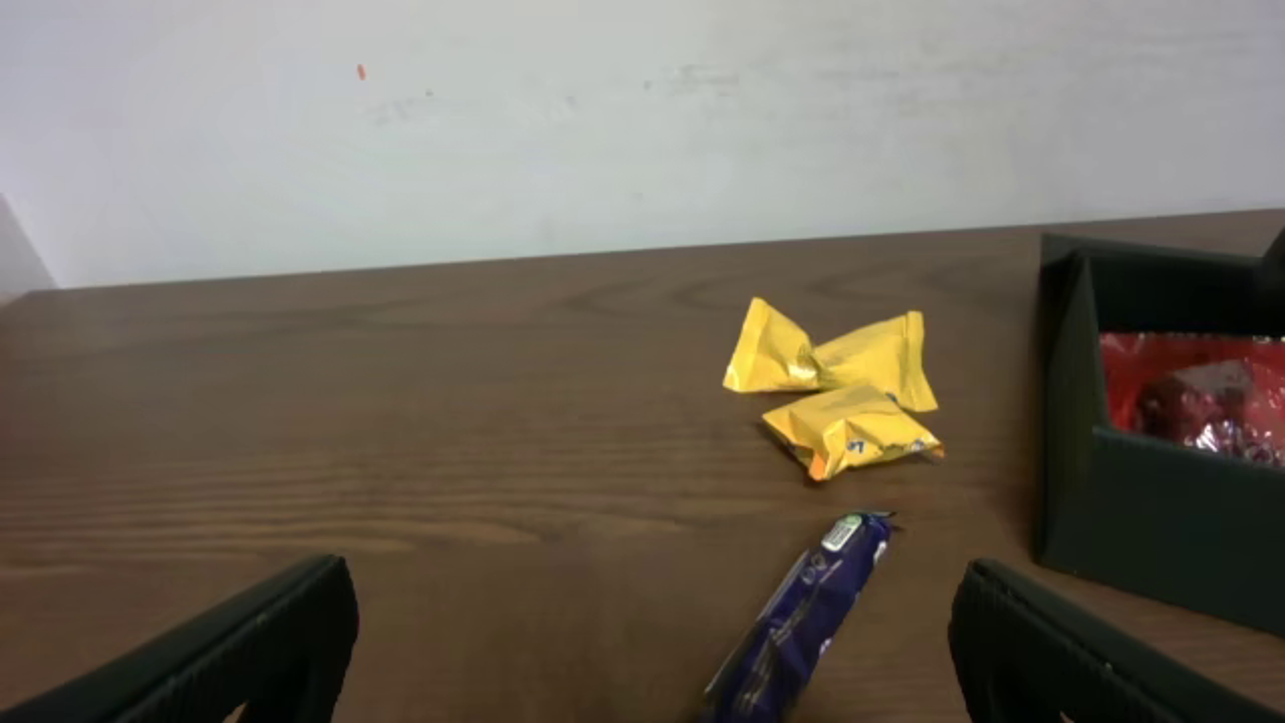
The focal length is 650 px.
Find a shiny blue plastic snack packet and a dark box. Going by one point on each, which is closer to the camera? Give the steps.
Shiny blue plastic snack packet: at (765, 673), depth ≈ 21.6 cm
Dark box: at (1161, 515), depth ≈ 24.3 cm
Compare the depths: 21.6 < 24.3
Closer: shiny blue plastic snack packet
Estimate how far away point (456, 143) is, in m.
0.558
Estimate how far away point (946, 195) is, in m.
0.597
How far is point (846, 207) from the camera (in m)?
0.601
